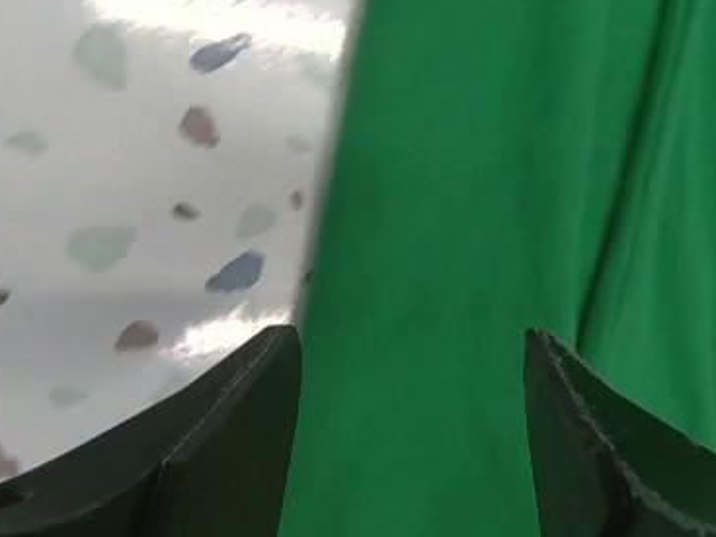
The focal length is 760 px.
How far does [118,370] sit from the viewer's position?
20.3 centimetres

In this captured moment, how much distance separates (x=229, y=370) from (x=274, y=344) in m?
0.014

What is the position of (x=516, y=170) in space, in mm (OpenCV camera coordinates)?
(48, -30, 226)

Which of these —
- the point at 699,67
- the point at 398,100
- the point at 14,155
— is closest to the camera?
the point at 14,155

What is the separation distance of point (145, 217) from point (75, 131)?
1.03 inches

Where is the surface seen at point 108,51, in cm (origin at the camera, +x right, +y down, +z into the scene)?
(-5.9, -5.2, 18.5)

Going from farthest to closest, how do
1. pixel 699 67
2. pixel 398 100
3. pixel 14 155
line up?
pixel 699 67
pixel 398 100
pixel 14 155

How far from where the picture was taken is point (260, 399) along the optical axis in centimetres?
11.6

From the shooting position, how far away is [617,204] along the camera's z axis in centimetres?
24.4

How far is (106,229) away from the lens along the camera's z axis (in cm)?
19.4

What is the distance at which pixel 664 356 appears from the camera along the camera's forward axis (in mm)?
264

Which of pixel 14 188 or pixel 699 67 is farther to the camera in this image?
pixel 699 67

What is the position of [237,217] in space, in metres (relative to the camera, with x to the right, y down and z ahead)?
(-0.031, -0.014, 0.205)

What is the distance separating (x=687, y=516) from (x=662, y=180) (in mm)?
204

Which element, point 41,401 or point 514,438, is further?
point 514,438

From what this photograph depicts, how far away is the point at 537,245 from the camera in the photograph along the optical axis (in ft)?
0.767

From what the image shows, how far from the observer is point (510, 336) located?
9.39 inches

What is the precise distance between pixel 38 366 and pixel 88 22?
83 millimetres

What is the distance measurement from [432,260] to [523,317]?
0.125 ft

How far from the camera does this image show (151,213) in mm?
197

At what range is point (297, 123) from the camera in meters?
0.206

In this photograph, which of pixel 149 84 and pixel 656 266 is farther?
pixel 656 266

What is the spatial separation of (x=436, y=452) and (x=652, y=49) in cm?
14.8
